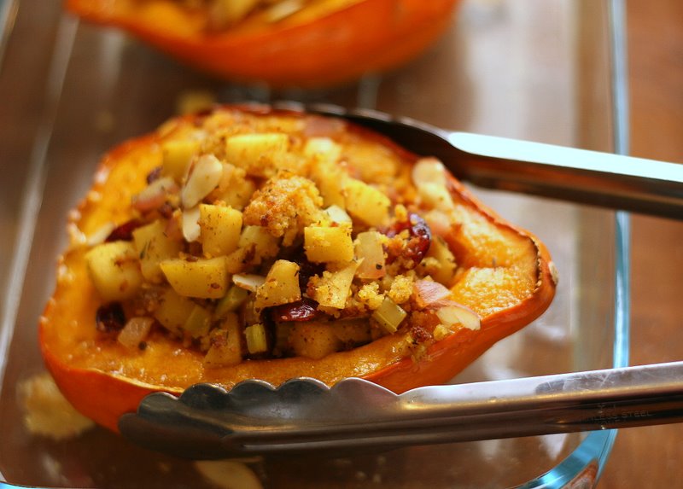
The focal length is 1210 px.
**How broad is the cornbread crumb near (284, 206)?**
2.3 centimetres

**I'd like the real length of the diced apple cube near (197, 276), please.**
1.9 centimetres

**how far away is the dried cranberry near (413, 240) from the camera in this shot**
35.3 centimetres

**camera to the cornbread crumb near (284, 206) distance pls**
34.5 centimetres

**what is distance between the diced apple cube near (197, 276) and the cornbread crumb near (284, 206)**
3.2 centimetres

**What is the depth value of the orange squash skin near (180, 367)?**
35.1 centimetres

